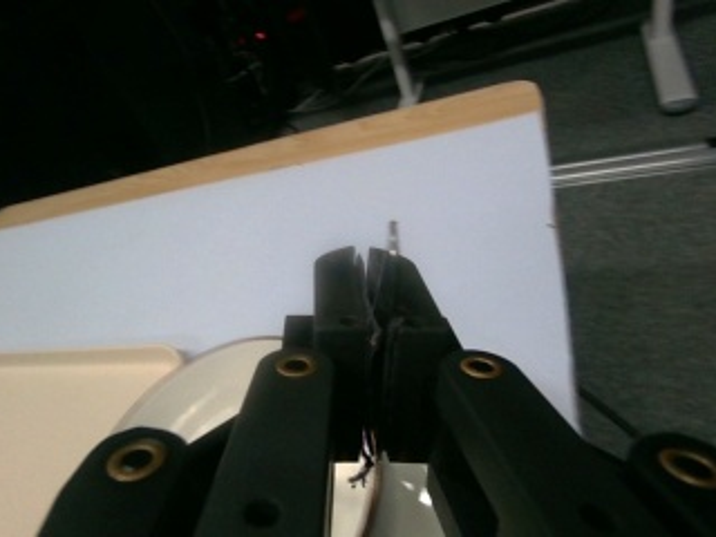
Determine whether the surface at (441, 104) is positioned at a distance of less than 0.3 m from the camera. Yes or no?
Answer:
No
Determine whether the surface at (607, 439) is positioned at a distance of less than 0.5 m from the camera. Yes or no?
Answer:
No
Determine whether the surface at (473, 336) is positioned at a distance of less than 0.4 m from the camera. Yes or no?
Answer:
Yes
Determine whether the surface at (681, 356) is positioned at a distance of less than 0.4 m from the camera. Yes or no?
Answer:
No
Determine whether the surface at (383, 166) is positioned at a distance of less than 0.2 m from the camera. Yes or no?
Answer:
No
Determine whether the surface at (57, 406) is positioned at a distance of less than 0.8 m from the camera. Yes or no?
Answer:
Yes
